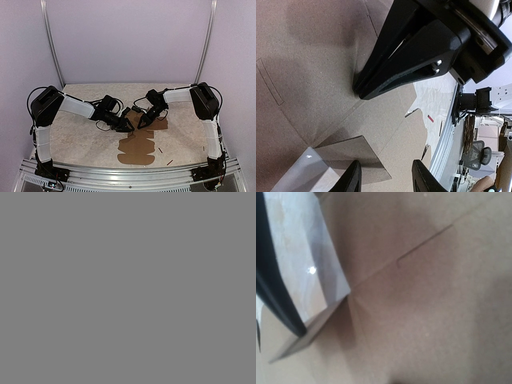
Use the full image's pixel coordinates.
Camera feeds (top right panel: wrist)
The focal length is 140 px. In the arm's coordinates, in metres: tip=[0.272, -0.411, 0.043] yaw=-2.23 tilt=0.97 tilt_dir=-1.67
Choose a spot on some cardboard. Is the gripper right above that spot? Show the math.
Cardboard: at (308, 60)
Where the gripper would land: (386, 166)
Offset right in the picture ≈ -0.040 m
Offset up in the picture ≈ 0.076 m
Picture right, in the arm's axes = (cos(yaw), sin(yaw)) = (cos(-2.23), sin(-2.23)) = (-0.612, -0.790)
Picture up, in the arm's axes = (-sin(yaw), cos(yaw)) = (0.790, -0.612)
Move = offset right · picture right + offset up · picture up = -0.040 · (-0.612, -0.790) + 0.076 · (0.790, -0.612) = (0.085, -0.015) m
Target = tip + move = (0.272, -0.411) + (0.085, -0.015) = (0.357, -0.426) m
Length of the move = √(0.085² + (-0.015)²) = 0.086 m
Lined up (within 0.02 m)? 0.086 ≥ 0.02, so no
